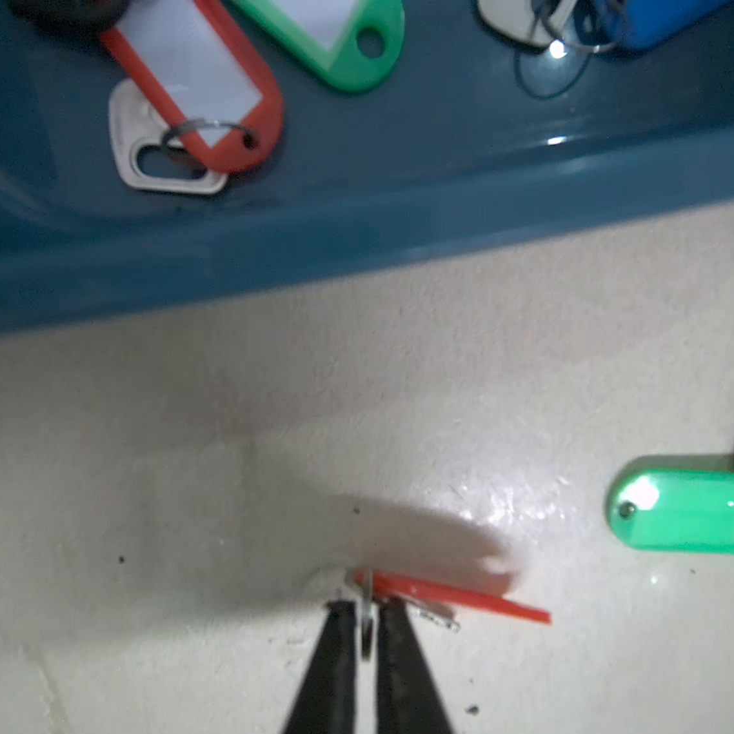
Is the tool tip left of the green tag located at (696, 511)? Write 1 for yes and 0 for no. 1
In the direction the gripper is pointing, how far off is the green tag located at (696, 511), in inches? 0.9 in in the pointing direction.
